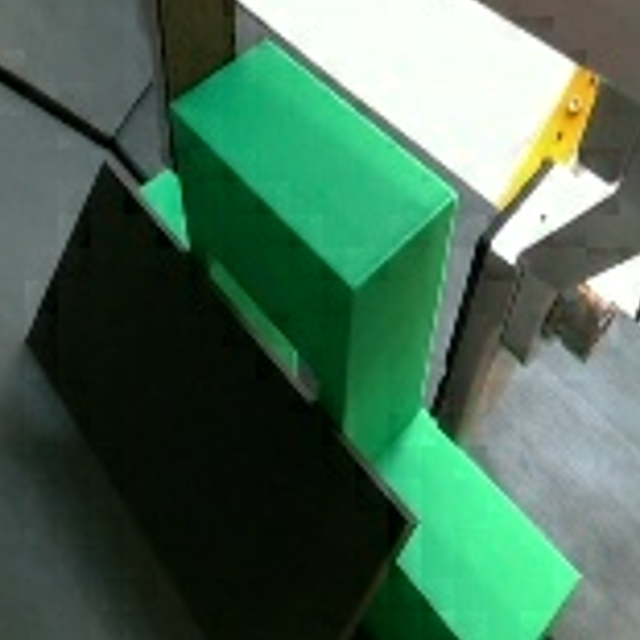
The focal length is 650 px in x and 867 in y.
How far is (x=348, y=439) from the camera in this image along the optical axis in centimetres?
14.2

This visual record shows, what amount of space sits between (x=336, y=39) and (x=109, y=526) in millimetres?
689

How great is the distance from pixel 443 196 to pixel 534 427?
29.1 centimetres

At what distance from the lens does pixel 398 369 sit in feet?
0.50

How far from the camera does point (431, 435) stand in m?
0.18

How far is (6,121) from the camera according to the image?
373 millimetres

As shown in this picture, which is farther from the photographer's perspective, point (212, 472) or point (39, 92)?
point (39, 92)

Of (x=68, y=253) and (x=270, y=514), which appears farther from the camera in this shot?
(x=68, y=253)

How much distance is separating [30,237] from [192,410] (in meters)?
0.14

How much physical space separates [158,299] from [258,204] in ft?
0.15

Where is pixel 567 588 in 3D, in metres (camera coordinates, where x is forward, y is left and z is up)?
(0.152, -0.058, -0.047)

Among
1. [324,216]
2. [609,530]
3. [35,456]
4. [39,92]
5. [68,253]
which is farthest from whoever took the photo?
[39,92]

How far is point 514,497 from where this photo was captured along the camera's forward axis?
1.217 ft

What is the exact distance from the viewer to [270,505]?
146 millimetres

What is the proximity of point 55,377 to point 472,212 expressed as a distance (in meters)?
0.38

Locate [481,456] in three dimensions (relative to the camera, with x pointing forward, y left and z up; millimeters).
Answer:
(384, -94, -60)

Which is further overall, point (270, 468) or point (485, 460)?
point (485, 460)

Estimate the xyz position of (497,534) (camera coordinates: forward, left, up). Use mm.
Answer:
(161, -44, -40)

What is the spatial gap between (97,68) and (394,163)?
43.3 cm

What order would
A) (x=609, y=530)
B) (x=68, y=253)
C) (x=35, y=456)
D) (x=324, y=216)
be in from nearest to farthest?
(x=324, y=216) < (x=35, y=456) < (x=68, y=253) < (x=609, y=530)

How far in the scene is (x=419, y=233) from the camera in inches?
5.18

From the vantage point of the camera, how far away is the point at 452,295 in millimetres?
453

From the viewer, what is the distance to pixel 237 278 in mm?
154
